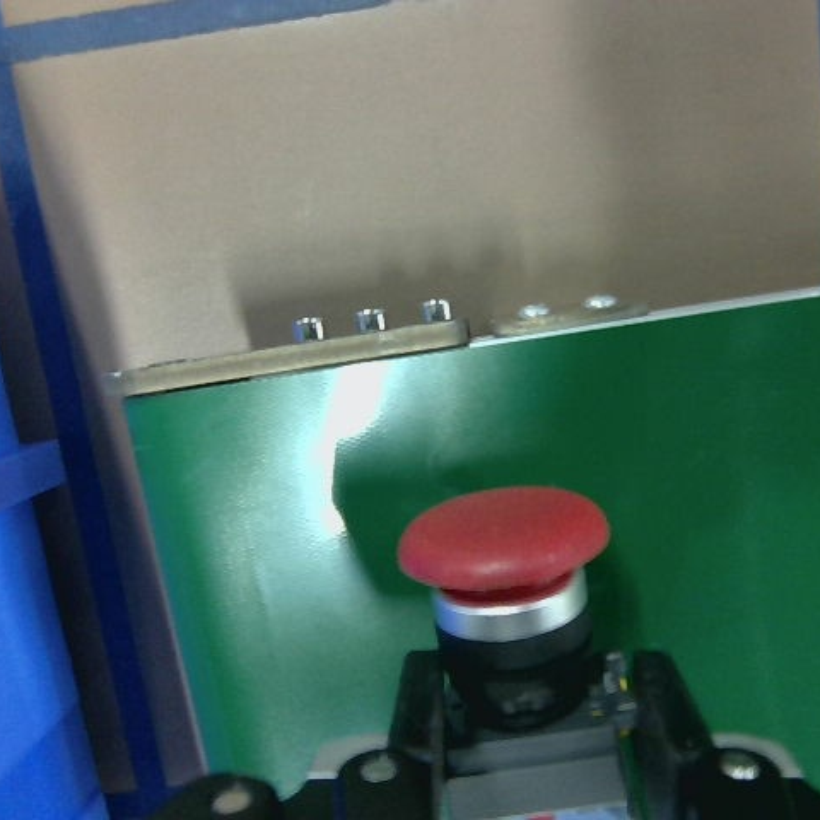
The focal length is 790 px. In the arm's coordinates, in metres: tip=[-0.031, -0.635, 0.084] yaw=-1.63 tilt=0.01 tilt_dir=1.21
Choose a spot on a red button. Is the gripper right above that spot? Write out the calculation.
Red button: pixel (511, 538)
Going straight down, the gripper lands at: (549, 697)
Offset right in the image ≈ -0.007 m
Offset up in the image ≈ 0.036 m
Image right, in the arm's axes = (cos(yaw), sin(yaw)) = (cos(-1.63), sin(-1.63)) = (-0.059, -0.998)
Image up, in the arm's axes = (-sin(yaw), cos(yaw)) = (0.998, -0.059)
Move = offset right * image right + offset up * image up = -0.007 * (-0.059, -0.998) + 0.036 * (0.998, -0.059) = (0.036, 0.005) m
Goal = tip + move = (-0.031, -0.635) + (0.036, 0.005) = (0.005, -0.630) m
Length of the move = sqrt(0.036^2 + 0.005^2) = 0.036 m
Lined up (within 0.02 m)? 0.036 >= 0.02, so no
